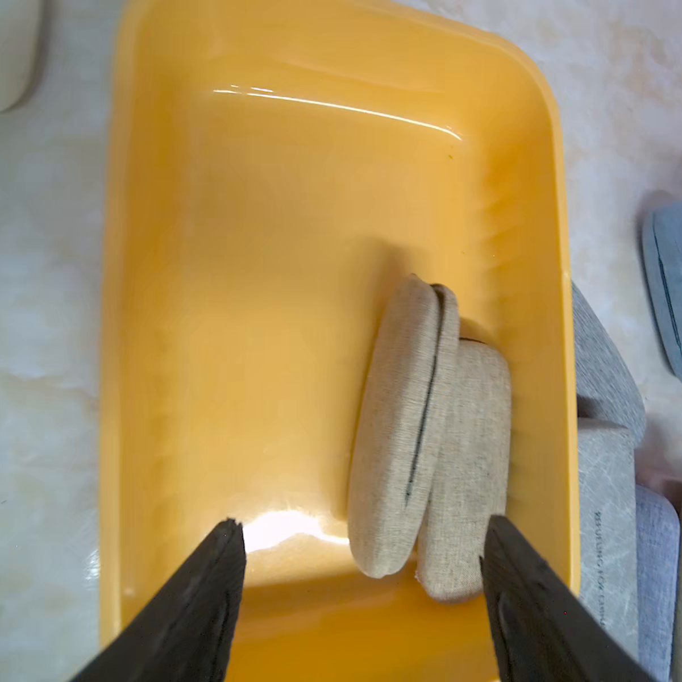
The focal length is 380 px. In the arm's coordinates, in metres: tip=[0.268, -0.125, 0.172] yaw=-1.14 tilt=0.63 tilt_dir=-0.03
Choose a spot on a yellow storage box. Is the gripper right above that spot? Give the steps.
Yellow storage box: at (281, 237)
Going straight down, the gripper lands at: (280, 438)
Error right in the image ≈ -0.001 m
Error up in the image ≈ 0.119 m
Image right, in the arm's axes = (cos(yaw), sin(yaw)) = (cos(-1.14), sin(-1.14)) = (0.418, -0.909)
Image up, in the arm's axes = (-sin(yaw), cos(yaw)) = (0.909, 0.418)
Move = error right · image right + error up · image up = -0.001 · (0.418, -0.909) + 0.119 · (0.909, 0.418) = (0.108, 0.051) m
Goal = tip + move = (0.268, -0.125) + (0.108, 0.051) = (0.376, -0.074) m
Length of the move = √(0.108² + 0.051²) = 0.119 m
Lined up (within 0.02 m)? 0.119 ≥ 0.02, so no
